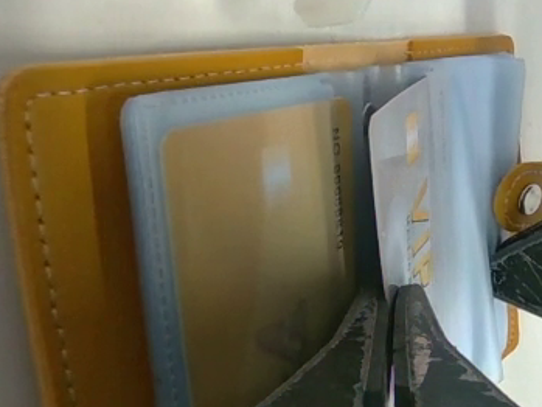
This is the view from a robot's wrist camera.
Given 30 centimeters, is the spot at (266, 44) nearer the camera than that? Return a boolean.
Answer: True
What depth would a depth sensor at the camera report for the spot at (219, 264)? (Unit: cm)
Answer: 11.3
Given the spot at (50, 64) and the spot at (263, 187), return the one closer to the camera.
Answer: spot at (50, 64)
Roughly how far is the spot at (266, 44) from the spot at (196, 381) in the actual scene? (Unit: cm)
Answer: 6.1
Give me the depth of the spot at (196, 381). (Unit: cm)
Answer: 11.1
Depth of the spot at (316, 202) from the viewer? (Unit: cm)
Answer: 13.0
Please tell me the depth of the spot at (199, 322) as seen from the camera. (Unit: cm)
Answer: 11.1
